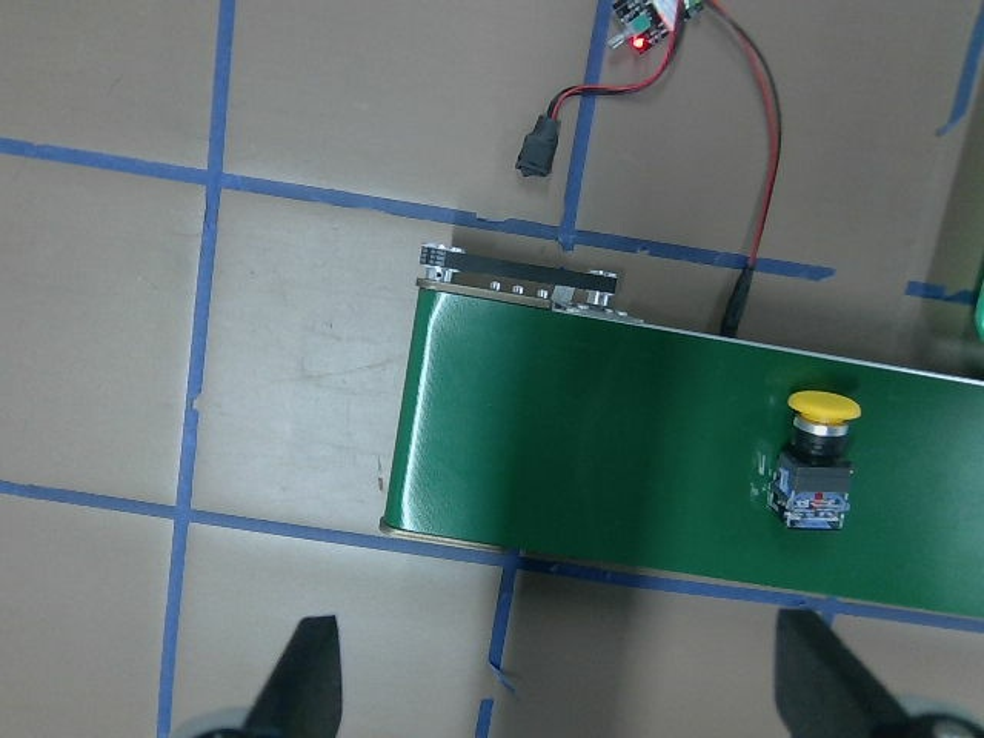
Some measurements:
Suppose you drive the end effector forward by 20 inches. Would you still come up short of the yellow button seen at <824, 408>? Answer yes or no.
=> no
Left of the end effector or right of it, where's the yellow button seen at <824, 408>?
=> right
